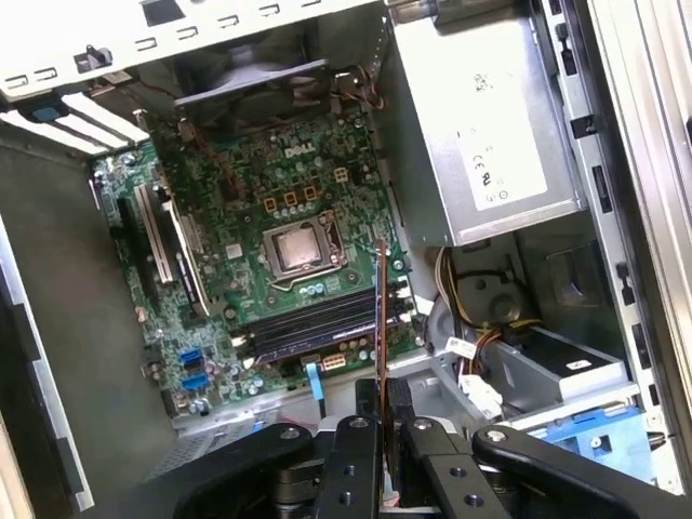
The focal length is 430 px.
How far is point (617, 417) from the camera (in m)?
0.243
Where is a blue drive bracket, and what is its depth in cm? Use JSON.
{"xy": [611, 438], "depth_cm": 24.0}
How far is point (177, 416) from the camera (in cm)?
38.8
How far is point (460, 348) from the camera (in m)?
0.365
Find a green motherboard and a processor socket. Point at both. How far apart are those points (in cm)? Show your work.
Green motherboard: pixel (282, 208), depth: about 38.1 cm
Processor socket: pixel (306, 248), depth: about 38.0 cm
Difference across the image: about 4.2 cm
Depth difference = 38.1 - 38.0 = 0.1 cm
Straight-line distance = sqrt(difference across the image^2 + depth difference^2) = sqrt(4.2^2 + 0.1^2) = 4.2 cm
